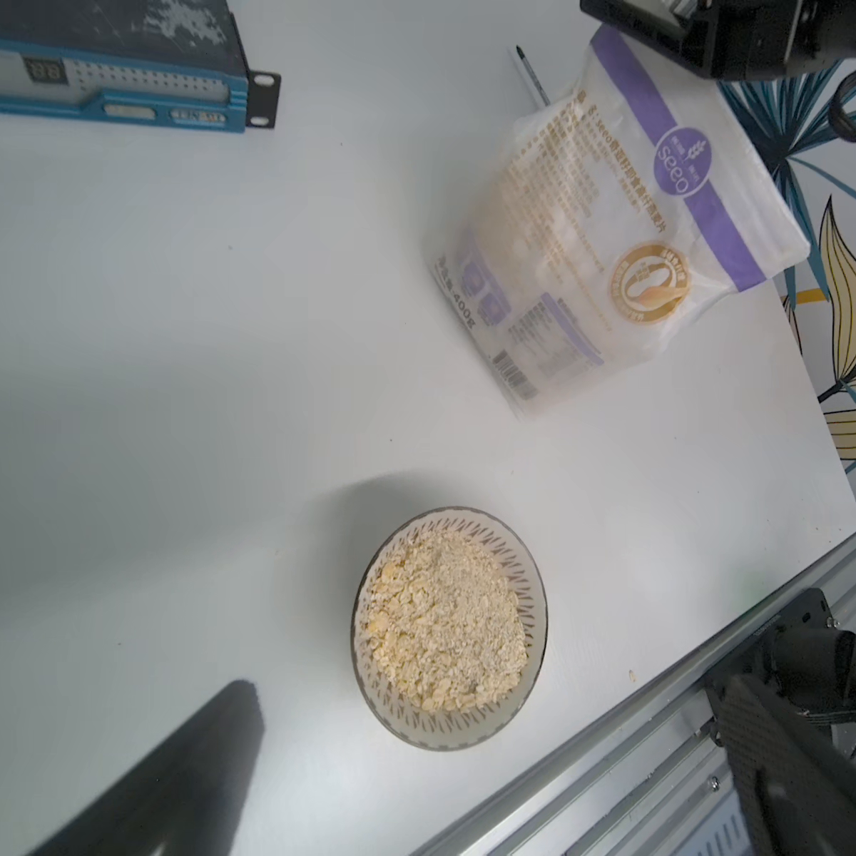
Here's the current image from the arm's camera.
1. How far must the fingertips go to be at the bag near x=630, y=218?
23.3 cm away.
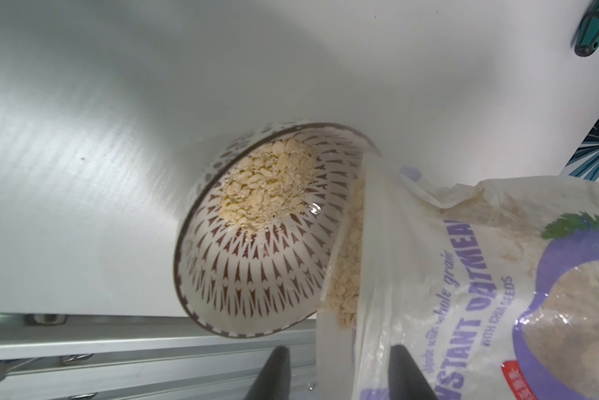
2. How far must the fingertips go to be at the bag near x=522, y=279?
8.0 cm away.
